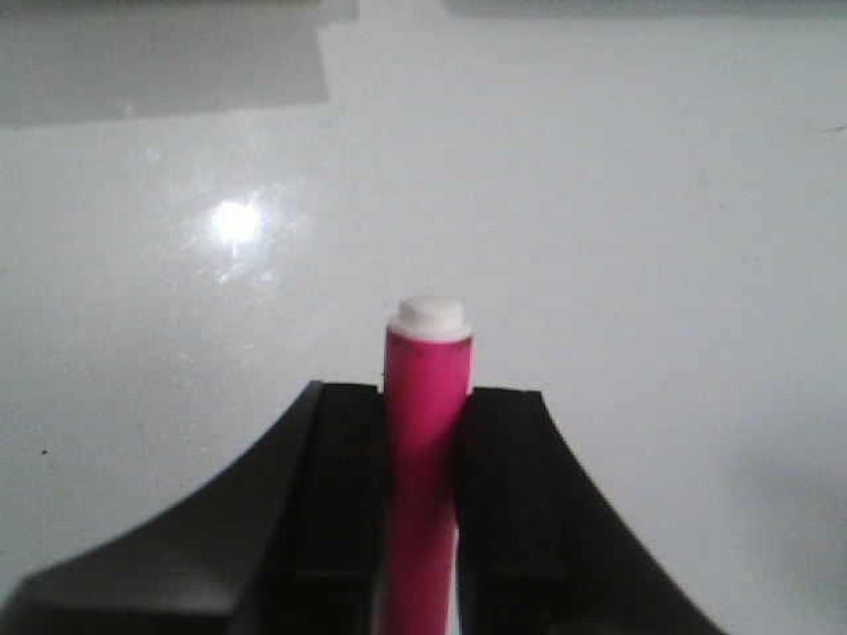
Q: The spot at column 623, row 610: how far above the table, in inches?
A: about 7.8 in
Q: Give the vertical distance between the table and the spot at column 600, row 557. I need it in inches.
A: about 7.6 in
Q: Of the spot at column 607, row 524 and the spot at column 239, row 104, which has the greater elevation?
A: the spot at column 607, row 524
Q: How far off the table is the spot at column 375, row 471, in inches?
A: about 6.9 in
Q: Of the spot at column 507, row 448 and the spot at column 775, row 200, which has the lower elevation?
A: the spot at column 775, row 200
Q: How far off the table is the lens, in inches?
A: about 10.7 in
